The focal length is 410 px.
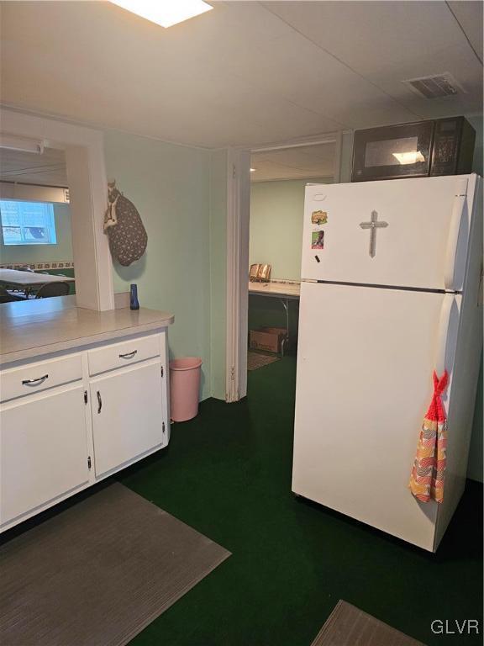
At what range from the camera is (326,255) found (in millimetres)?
2010

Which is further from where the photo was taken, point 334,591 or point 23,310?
point 23,310

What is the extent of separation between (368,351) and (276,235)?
3795mm

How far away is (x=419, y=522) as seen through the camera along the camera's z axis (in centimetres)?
192

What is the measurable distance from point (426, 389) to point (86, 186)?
7.32ft

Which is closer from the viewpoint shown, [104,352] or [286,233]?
[104,352]

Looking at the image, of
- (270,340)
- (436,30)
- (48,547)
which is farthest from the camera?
(270,340)

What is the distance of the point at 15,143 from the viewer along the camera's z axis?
2.27m

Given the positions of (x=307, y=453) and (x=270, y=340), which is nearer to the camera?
(x=307, y=453)

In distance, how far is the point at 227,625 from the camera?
5.28ft

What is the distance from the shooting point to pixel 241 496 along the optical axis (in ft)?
7.84

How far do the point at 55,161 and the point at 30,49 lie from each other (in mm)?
3578

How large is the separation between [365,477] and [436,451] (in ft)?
1.35

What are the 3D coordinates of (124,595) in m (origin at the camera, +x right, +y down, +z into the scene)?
(-0.49, 1.14, 1.73)

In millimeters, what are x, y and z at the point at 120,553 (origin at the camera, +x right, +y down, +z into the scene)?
(-576, 1090, 1961)

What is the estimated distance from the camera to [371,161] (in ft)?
6.61

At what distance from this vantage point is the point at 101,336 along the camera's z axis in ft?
7.21

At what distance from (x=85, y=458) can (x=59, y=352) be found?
2.00 feet

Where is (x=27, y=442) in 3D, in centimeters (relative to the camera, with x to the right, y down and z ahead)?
(-102, 56, 196)

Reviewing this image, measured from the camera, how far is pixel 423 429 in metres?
1.77

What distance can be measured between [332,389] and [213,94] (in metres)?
1.52

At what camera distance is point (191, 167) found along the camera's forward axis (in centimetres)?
321

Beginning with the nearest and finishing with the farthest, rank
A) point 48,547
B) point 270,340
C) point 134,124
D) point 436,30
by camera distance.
1. point 436,30
2. point 48,547
3. point 134,124
4. point 270,340
